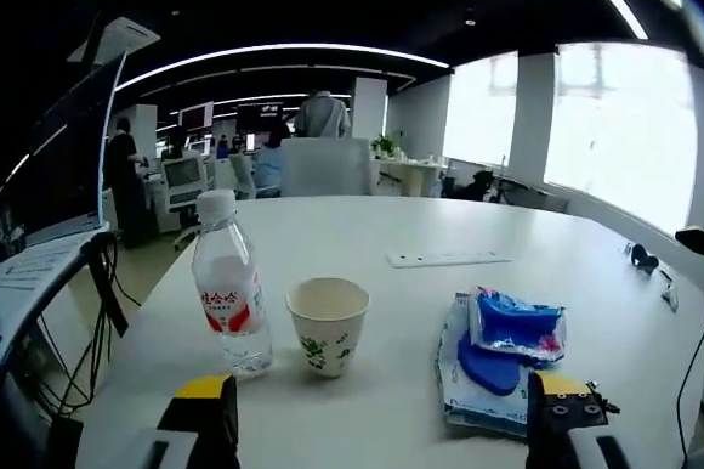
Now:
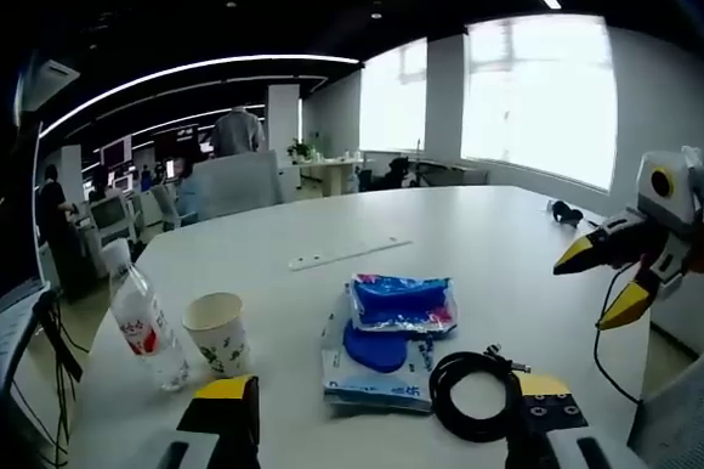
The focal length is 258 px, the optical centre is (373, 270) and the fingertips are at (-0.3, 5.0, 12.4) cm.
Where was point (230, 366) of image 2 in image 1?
[332, 364]
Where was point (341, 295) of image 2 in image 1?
[453, 305]
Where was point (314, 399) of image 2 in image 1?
[427, 414]
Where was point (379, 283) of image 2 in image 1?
[496, 300]
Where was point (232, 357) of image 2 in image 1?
[340, 355]
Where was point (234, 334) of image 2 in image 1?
[353, 331]
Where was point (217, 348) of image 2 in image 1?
[328, 342]
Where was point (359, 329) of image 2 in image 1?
[478, 346]
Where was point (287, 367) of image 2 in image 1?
[395, 374]
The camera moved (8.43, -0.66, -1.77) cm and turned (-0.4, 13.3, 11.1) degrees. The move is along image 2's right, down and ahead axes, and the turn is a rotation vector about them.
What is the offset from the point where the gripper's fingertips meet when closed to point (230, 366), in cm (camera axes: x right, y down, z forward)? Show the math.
In image 1: (332, 364)
Lens distortion: too large to triangulate
Depth by eye ≈ 23.3 cm
Right of the camera ≈ -15.6 cm
Down from the camera ≈ 10.4 cm
Offset = (right, down, depth) − fingertips = (-15.6, 10.4, 23.3) − (-0.3, 5.0, 12.4) = (-15.3, 5.4, 10.9) cm
Is that point where the fingertips would close? no
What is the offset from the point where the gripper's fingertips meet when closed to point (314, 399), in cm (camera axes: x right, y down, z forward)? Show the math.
In image 1: (427, 414)
Lens distortion: too large to triangulate
Depth by eye ≈ 23.4 cm
Right of the camera ≈ -6.0 cm
Down from the camera ≈ 13.1 cm
Offset = (right, down, depth) − fingertips = (-6.0, 13.1, 23.4) − (-0.3, 5.0, 12.4) = (-5.7, 8.1, 11.0) cm
Is that point where the fingertips would close? no
